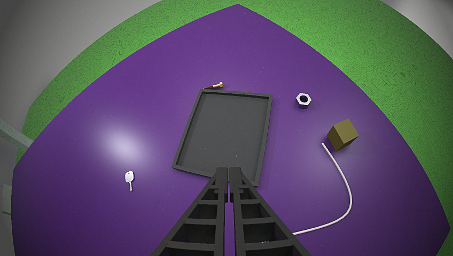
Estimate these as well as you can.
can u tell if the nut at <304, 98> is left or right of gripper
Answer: right
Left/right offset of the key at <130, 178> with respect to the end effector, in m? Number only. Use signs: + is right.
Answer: -0.24
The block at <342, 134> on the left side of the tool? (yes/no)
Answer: No
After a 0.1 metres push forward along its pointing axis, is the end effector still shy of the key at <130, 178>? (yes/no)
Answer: Yes
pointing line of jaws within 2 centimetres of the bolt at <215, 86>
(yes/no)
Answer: No
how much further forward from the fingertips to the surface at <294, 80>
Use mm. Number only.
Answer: 343
